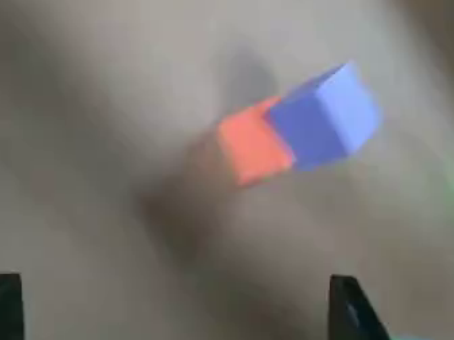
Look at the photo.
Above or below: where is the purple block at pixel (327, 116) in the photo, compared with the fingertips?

above

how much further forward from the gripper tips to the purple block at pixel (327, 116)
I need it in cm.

26.0 centimetres

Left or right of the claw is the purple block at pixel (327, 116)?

right

